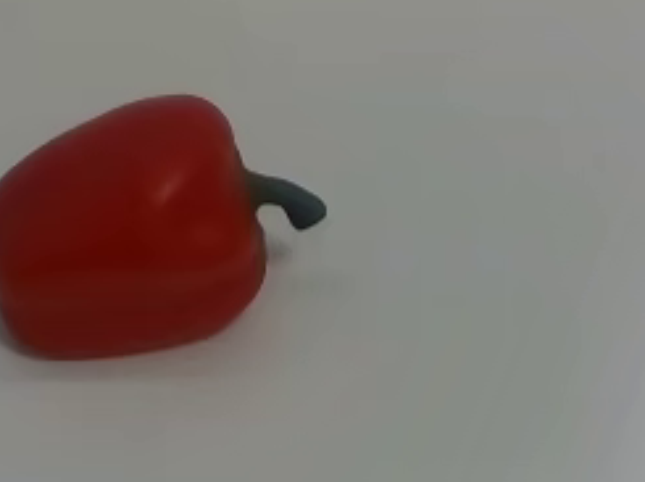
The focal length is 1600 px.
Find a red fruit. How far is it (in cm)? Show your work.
Pixel: (117, 241)
Opposite edges: (21, 345), (232, 135)
Size in the image = sqrt((232 - 21)^2 + (345 - 135)^2) = 298 px
True size: about 9.1 cm
Distance from the camera = focal length * true size / size in the image = 1600 * 9.1 / 298 = 48.9 cm
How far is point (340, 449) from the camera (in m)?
0.483
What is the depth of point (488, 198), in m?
0.554
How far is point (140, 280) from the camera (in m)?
0.469
